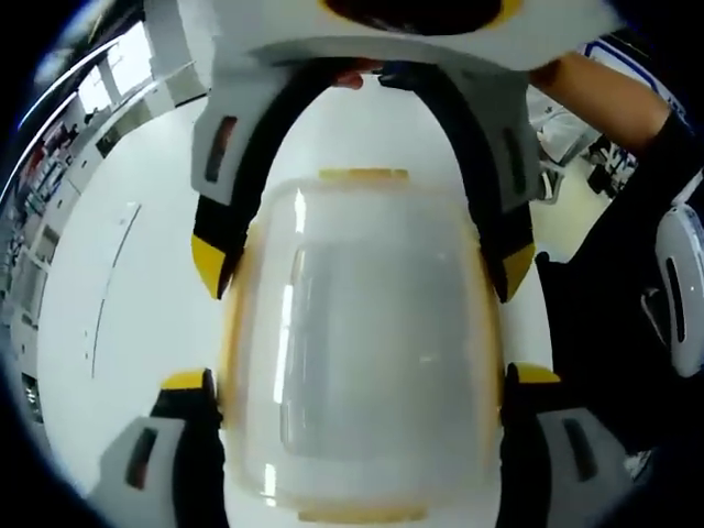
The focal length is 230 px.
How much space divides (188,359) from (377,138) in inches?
14.12

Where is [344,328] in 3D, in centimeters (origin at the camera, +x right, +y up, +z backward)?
(-1.1, -5.3, -18.4)

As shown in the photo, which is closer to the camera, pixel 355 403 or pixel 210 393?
pixel 210 393

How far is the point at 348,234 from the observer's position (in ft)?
0.73

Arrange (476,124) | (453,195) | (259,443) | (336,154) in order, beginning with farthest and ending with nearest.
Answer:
1. (336,154)
2. (453,195)
3. (259,443)
4. (476,124)

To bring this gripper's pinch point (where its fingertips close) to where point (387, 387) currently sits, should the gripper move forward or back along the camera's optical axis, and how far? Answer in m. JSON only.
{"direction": "forward", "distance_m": 0.038}

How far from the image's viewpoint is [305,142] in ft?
0.97

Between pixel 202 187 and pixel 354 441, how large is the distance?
0.19 m

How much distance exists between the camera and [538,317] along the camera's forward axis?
0.603ft

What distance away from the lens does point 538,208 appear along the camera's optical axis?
105.9cm

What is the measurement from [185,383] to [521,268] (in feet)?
0.56

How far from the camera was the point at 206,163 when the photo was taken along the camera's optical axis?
67 mm

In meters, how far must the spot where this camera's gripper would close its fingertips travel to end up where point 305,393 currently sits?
0.07

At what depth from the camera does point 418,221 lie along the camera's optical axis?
0.23 metres

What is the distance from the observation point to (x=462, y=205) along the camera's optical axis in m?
0.24

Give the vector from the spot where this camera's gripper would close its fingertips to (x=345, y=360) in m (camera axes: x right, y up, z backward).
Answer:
(-0.007, -0.026, -0.048)

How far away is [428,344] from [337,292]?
90 millimetres

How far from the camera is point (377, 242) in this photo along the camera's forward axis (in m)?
0.22

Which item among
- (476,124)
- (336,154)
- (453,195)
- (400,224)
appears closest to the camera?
(476,124)

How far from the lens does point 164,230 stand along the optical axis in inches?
9.03

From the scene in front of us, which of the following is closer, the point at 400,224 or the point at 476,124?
the point at 476,124

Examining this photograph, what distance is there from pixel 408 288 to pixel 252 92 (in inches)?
7.20

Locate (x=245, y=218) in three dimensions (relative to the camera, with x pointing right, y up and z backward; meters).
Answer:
(-0.048, 0.019, -0.090)

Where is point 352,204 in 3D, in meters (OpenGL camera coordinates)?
(-0.006, 0.063, -0.242)

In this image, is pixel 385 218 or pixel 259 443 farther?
pixel 385 218

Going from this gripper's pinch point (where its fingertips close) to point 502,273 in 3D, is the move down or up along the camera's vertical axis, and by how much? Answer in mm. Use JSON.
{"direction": "up", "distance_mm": 45}

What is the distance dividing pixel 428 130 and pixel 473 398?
36.8 centimetres
